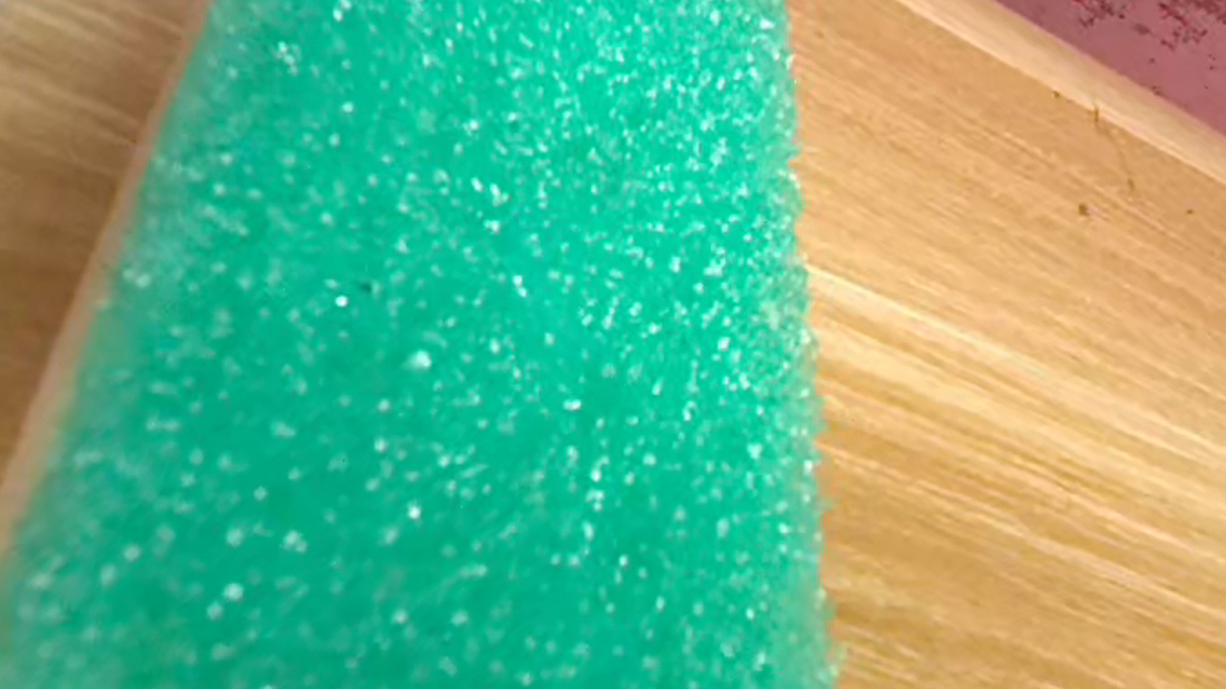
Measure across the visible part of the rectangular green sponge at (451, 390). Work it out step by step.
Actual span ≈ 6.7 cm
Opposite edges: (107, 249), (817, 540)
Span in the image = sqrt((817 - 107)^2 + (540 - 249)^2) = 767 px
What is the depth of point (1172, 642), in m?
0.17
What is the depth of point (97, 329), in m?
0.09
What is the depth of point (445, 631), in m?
0.09
